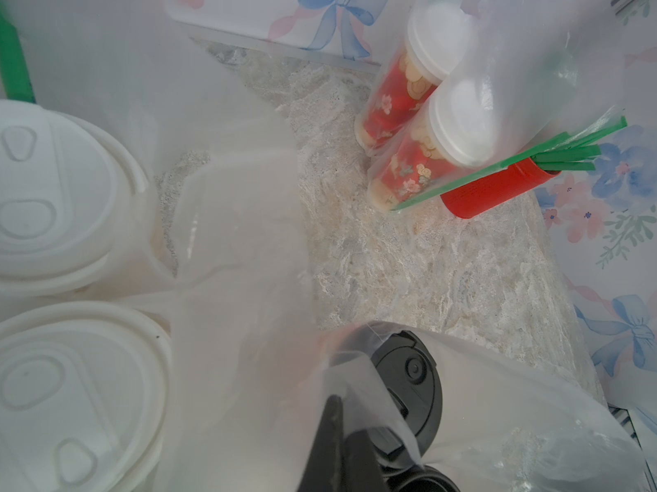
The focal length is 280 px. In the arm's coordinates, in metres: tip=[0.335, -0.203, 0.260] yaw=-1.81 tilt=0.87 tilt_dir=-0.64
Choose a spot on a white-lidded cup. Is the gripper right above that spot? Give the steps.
White-lidded cup: at (52, 183)
Where the gripper would land: (255, 366)
Offset right in the picture ≈ -0.122 m
Offset up in the picture ≈ 0.089 m
Picture right, in the arm's axes = (cos(yaw), sin(yaw)) = (cos(-1.81), sin(-1.81)) = (-0.237, -0.972)
Picture up, in the arm's axes = (-sin(yaw), cos(yaw)) = (0.972, -0.237)
Move = offset right × picture right + offset up × picture up = -0.122 × (-0.237, -0.972) + 0.089 × (0.972, -0.237) = (0.115, 0.097) m
Target = tip + move = (0.335, -0.203) + (0.115, 0.097) = (0.450, -0.106) m
Distance to move = √(0.115² + 0.097²) = 0.150 m
Lined up (within 0.02 m)? 0.150 ≥ 0.02, so no
